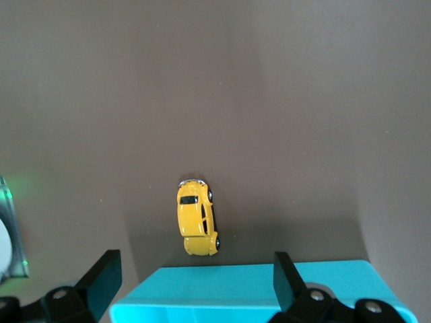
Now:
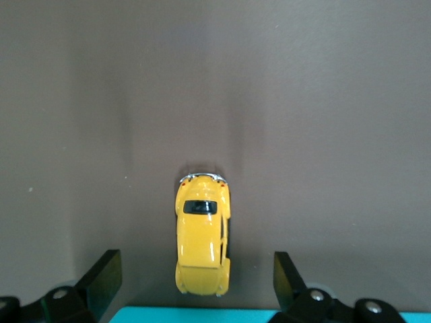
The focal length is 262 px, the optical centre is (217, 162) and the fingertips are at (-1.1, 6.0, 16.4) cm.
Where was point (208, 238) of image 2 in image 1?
[193, 217]
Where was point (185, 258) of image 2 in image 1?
[185, 232]
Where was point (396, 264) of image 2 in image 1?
[325, 226]
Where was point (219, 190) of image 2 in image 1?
[200, 188]
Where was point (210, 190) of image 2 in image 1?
[194, 189]
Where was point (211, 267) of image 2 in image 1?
[201, 236]
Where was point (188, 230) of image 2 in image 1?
[184, 214]
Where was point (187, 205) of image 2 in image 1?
[182, 199]
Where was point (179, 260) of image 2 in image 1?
[182, 234]
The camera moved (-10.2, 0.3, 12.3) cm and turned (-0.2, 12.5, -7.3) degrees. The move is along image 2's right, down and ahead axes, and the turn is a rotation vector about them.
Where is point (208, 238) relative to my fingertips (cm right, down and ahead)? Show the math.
Same point in image 1: (193, 217)
Lens distortion: small
Corrected for the turn = (193, 217) rotated by (0.2, -12.5, 7.3) degrees = (126, 211)
Shift in x = 126 - 208 = -82 px
Pixels from centre = 126 - 217 = -91 px
Depth = (focal length × move right - pixels from centre × move ahead) / shift = (262 × (-10.2) - (-91) × 12.3) / (-82) = (-2672.4 - (-1119.3)) / (-82) = -1553.1 / (-82) = 18.9 cm
Right of the camera = (x - centre x) × depth / focal length = (208 - 217) × 18.9 / 262 = -0.6 cm
Down from the camera = (y - centre y) × depth / focal length = (238 - 162) × 18.9 / 262 = 5.5 cm
From the fingertips = (right, down, depth) - fingertips = (-0.6, 5.5, 18.9) - (-1.1, 6.0, 16.4) = (0.5, -0.5, 2.5) cm
Between the fingers? no
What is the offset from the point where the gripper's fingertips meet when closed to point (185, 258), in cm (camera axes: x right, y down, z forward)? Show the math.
Same point in image 1: (185, 232)
Lens distortion: small
Corrected for the turn = (185, 232) rotated by (0.2, -12.5, 7.3) degrees = (115, 226)
Shift in x = 115 - 185 = -70 px
Pixels from centre = 115 - 217 = -102 px
Depth = (focal length × move right - pixels from centre × move ahead) / shift = (262 × (-10.2) - (-102) × 12.3) / (-70) = (-2672.4 - (-1254.6)) / (-70) = -1417.8 / (-70) = 20.3 cm
Right of the camera = (x - centre x) × depth / focal length = (185 - 217) × 20.3 / 262 = -2.5 cm
Down from the camera = (y - centre y) × depth / focal length = (258 - 162) × 20.3 / 262 = 7.4 cm
From the fingertips = (right, down, depth) - fingertips = (-2.5, 7.4, 20.3) - (-1.1, 6.0, 16.4) = (-1.4, 1.4, 3.9) cm
Between the fingers? no
